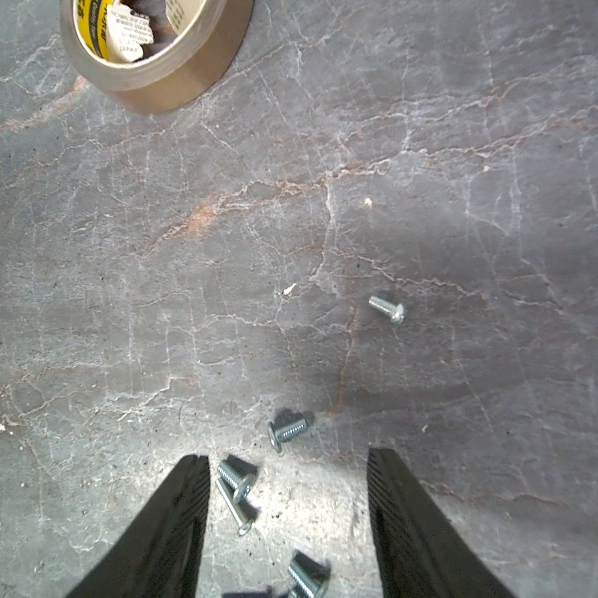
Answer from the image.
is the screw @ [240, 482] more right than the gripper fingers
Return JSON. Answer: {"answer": false}
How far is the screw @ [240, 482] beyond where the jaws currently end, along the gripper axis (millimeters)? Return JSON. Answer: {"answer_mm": 28}
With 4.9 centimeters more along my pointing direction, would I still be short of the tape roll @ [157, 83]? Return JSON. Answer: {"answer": true}
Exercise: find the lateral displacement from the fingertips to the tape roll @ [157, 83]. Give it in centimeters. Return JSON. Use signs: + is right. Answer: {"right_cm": -6.3}
